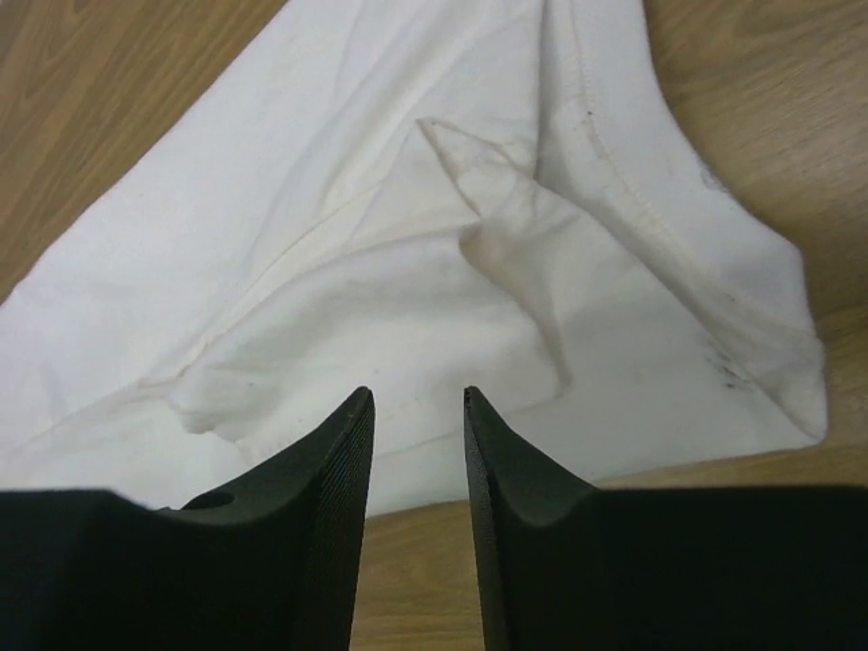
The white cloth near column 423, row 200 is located 9.3 centimeters from the end effector's fingertips.
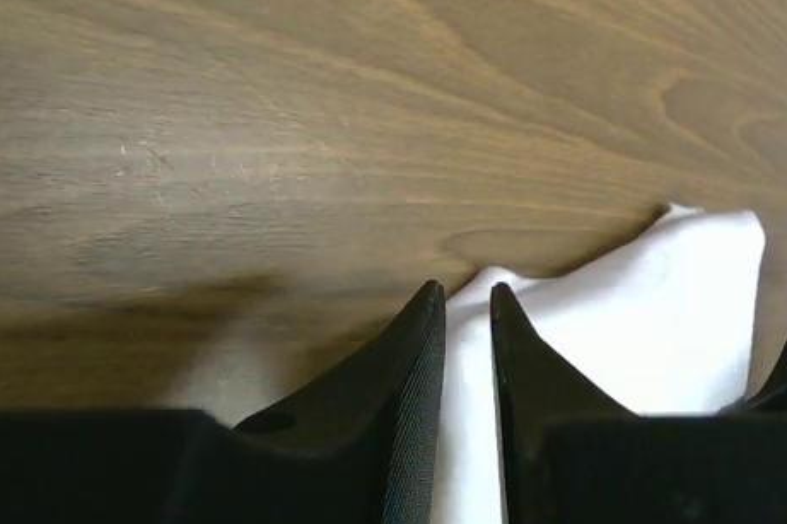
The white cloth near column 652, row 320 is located 13.1 centimeters from the end effector's fingertips.
